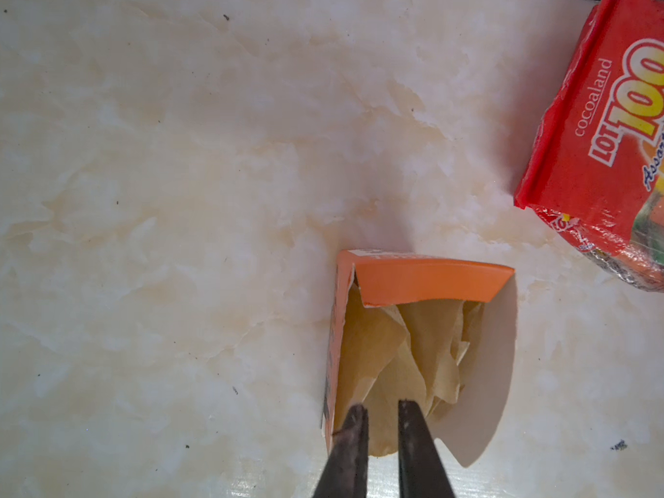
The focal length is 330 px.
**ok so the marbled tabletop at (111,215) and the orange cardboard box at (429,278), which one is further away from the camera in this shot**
The marbled tabletop.

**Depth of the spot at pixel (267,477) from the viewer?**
Roughly 0.218 m.

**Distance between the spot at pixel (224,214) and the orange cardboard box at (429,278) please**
Roughly 0.151 m.

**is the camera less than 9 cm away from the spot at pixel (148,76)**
No.

